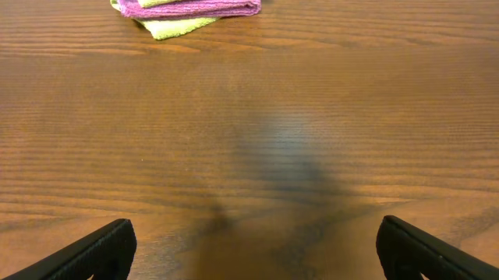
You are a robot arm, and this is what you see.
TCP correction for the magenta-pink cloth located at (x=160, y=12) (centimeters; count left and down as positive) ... (+10.2, -7.8)
